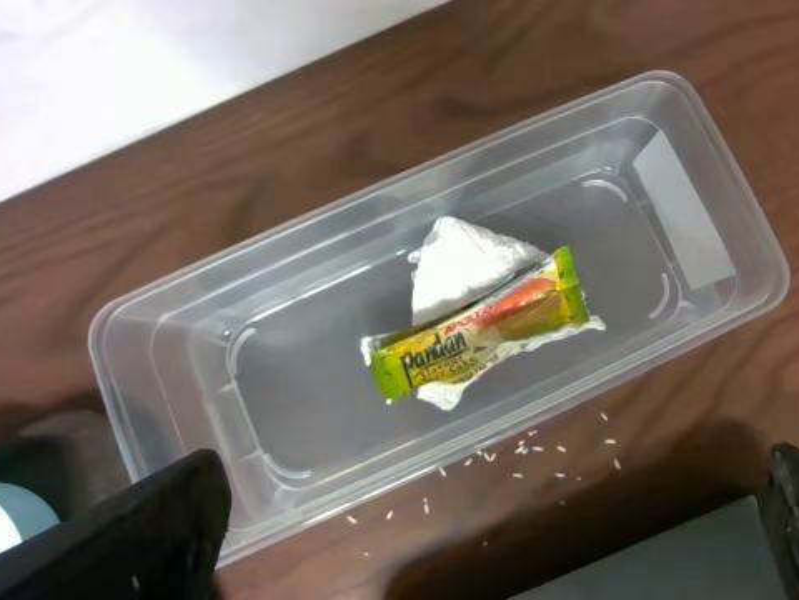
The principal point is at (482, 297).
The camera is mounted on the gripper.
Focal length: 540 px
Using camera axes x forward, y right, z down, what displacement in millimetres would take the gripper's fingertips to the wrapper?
(217, -1, -14)
